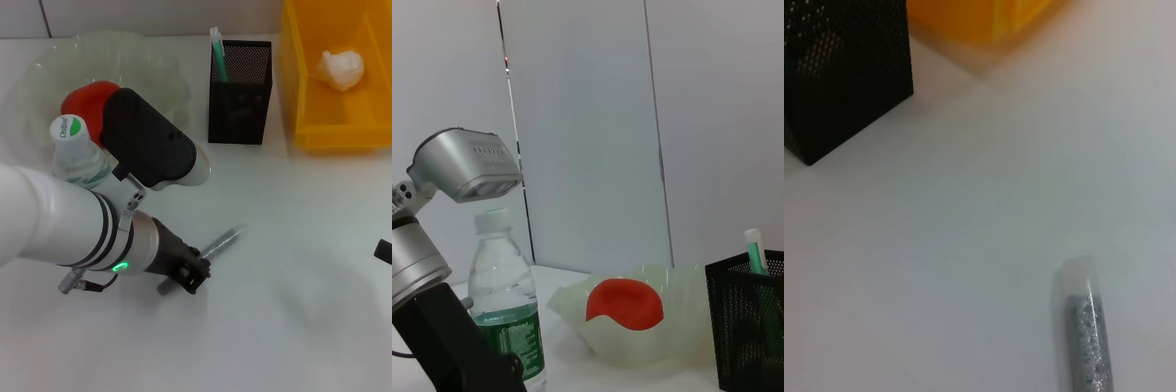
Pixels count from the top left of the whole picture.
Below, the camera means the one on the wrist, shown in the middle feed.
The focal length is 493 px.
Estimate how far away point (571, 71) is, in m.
0.853
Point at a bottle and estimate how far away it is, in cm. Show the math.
Pixel: (505, 310)
Edges: (473, 305), (536, 298)
Size in pixels = sqrt((536 - 473)**2 + (305 - 298)**2) = 63 px
Physical size ~ 5.5 cm
Distance = focal length * physical size / size in pixels = 493 * 5.5 / 63 = 43.0 cm
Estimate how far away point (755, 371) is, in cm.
39.7
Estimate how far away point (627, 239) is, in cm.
81.2
